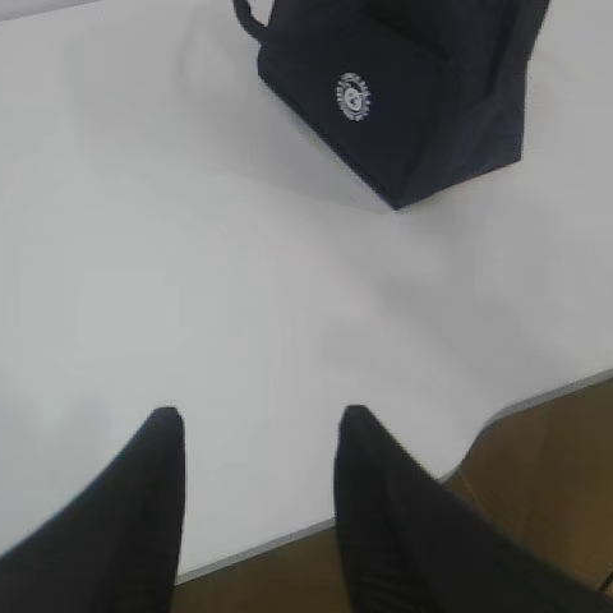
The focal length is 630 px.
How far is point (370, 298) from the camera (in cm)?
42.0
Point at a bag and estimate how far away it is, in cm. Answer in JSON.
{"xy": [410, 86], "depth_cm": 39.9}
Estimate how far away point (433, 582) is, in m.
0.065
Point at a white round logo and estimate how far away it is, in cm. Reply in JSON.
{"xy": [351, 90], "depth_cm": 44.6}
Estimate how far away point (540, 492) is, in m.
1.023
